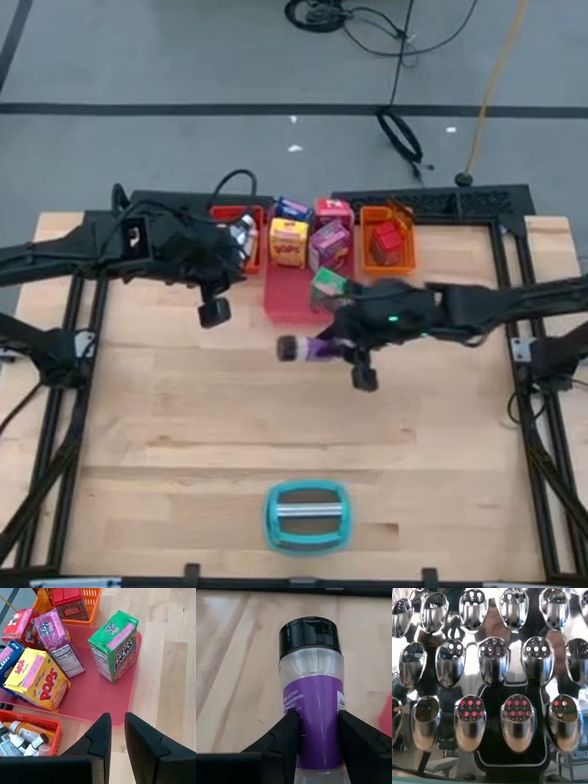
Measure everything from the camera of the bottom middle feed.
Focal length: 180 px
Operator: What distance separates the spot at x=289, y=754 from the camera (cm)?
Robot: 6.9 cm.
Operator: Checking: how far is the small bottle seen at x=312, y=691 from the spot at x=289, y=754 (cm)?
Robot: 4.0 cm.
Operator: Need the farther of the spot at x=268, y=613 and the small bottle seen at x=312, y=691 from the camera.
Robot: The spot at x=268, y=613.
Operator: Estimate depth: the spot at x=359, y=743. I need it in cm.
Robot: 7.1 cm.
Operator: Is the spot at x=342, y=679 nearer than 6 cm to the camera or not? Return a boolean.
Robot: False
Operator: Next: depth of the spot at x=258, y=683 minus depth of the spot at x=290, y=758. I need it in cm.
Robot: 25.8 cm.
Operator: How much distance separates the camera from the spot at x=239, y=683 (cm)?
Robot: 33.0 cm.
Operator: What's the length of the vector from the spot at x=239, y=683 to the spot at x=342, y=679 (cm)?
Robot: 25.6 cm.
